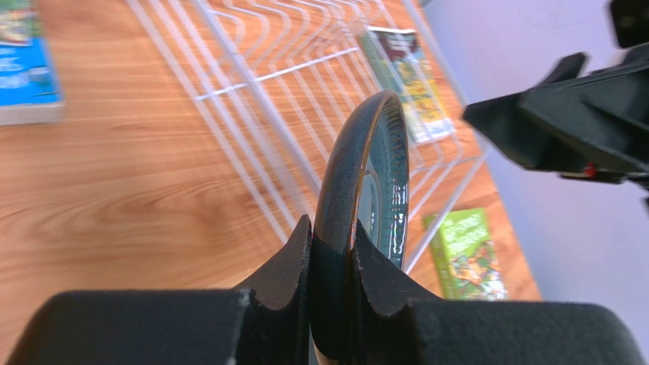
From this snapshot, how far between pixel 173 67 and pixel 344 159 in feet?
0.942

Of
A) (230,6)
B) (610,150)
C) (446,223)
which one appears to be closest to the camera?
(610,150)

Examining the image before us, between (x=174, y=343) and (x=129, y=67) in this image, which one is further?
(x=129, y=67)

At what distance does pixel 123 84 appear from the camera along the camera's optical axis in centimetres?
30.4

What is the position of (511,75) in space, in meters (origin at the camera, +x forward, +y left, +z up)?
(0.686, -0.371, 0.211)

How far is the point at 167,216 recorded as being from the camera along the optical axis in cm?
29.2

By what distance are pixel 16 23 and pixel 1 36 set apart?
0.014m

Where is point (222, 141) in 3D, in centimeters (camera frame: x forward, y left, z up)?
(34.6, 9.9, 4.0)

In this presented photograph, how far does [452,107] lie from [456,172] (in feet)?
0.499

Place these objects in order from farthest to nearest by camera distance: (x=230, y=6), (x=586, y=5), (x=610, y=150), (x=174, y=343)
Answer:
(x=586, y=5) → (x=230, y=6) → (x=610, y=150) → (x=174, y=343)

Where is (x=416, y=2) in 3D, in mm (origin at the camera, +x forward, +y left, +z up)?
(760, -201, 391)

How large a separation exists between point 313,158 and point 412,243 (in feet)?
0.606

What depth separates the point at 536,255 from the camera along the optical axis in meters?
0.717

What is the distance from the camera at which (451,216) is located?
1.693ft

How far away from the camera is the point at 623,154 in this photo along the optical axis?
0.666ft

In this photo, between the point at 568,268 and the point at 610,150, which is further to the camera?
the point at 568,268

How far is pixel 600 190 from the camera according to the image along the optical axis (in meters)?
0.625

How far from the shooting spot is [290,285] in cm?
8.0

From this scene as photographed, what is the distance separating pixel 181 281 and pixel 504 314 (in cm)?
29.0

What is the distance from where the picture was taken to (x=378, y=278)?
0.085m

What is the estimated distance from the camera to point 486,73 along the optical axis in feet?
2.352

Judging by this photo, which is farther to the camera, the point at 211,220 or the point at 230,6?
the point at 230,6

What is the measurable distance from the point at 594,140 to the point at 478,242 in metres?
0.364
